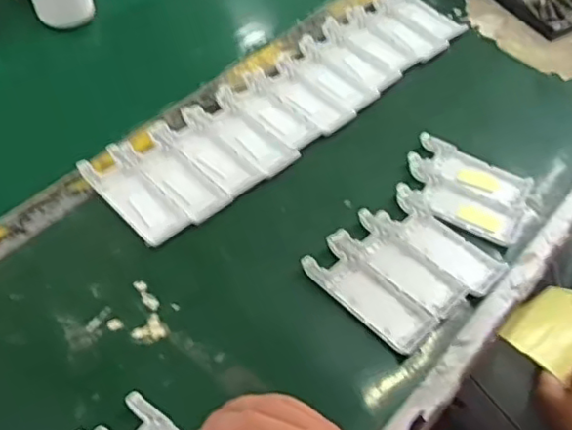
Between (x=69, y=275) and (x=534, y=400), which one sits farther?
(x=534, y=400)

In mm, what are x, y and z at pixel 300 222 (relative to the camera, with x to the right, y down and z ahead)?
(12, 6, 509)

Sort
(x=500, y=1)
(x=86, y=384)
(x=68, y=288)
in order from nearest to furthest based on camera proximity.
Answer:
(x=86, y=384)
(x=68, y=288)
(x=500, y=1)

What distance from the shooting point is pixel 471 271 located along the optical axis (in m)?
0.494

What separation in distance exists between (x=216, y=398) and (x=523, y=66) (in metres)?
0.491

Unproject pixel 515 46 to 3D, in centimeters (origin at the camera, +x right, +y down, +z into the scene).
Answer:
(26.0, -19.0, 69.0)

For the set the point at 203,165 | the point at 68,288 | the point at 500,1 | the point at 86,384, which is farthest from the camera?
the point at 500,1

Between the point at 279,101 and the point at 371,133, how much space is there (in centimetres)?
9.5

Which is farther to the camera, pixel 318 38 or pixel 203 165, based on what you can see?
pixel 318 38

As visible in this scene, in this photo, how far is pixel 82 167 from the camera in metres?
0.514

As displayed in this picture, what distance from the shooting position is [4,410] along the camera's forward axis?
1.321ft

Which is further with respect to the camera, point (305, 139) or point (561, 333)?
point (561, 333)

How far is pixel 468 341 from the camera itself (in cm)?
46.0

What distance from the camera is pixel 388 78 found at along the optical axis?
62.4cm

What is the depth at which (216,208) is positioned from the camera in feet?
1.681

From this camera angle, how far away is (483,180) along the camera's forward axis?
1.824 feet

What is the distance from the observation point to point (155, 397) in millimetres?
416

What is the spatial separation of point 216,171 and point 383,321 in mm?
194

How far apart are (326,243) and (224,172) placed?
113 mm

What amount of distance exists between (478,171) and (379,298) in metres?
0.172

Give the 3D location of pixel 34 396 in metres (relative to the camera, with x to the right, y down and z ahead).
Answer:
(-0.169, 0.121, 0.410)

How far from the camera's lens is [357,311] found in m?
0.465

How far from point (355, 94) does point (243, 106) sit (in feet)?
0.376
